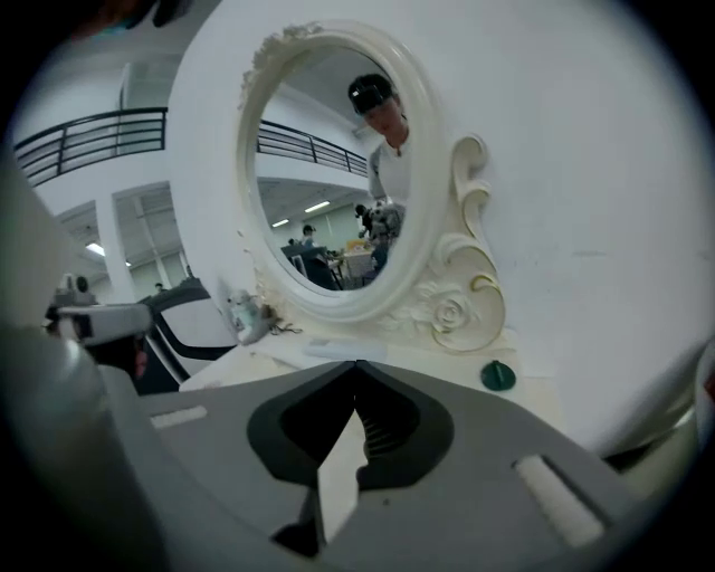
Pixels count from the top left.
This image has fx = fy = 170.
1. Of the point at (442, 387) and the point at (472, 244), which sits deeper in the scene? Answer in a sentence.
Comparing the point at (442, 387) with the point at (472, 244), the object at greater depth is the point at (472, 244).
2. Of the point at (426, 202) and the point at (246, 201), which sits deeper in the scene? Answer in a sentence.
Comparing the point at (426, 202) with the point at (246, 201), the object at greater depth is the point at (246, 201).
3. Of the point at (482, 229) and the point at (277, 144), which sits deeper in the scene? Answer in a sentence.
Comparing the point at (482, 229) with the point at (277, 144), the object at greater depth is the point at (277, 144).
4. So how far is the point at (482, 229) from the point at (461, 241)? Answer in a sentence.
The distance separating the point at (482, 229) and the point at (461, 241) is roughly 31 mm.
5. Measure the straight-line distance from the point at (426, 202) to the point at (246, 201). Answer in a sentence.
A straight line from the point at (426, 202) to the point at (246, 201) would be 487 mm long.
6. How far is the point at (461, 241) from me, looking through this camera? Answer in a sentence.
The point at (461, 241) sits 198 mm from the camera.
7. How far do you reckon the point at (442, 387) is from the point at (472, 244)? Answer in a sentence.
distance from the point at (442, 387) to the point at (472, 244) is roughly 190 mm
